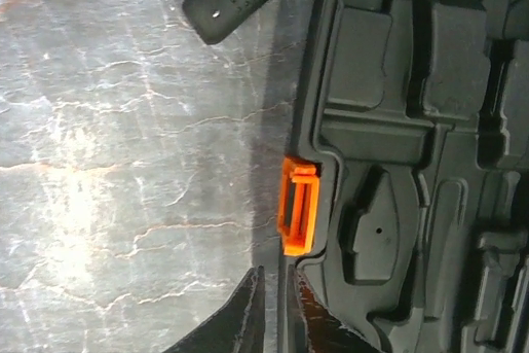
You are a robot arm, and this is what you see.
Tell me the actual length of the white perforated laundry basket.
not in the image
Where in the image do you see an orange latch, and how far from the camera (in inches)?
(298, 207), 7.2 in
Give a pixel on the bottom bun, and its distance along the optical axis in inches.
not in frame
